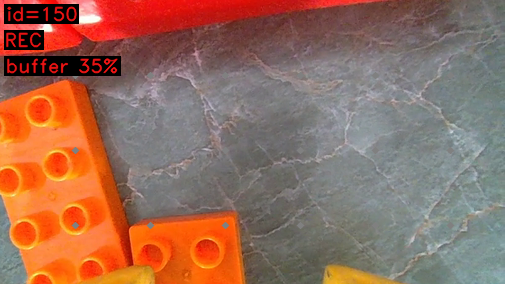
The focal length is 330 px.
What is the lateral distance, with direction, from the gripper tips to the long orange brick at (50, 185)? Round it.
left by 6 cm
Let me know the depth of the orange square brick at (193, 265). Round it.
10 cm
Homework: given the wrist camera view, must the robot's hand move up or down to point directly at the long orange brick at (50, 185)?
up
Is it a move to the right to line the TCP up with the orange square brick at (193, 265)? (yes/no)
no
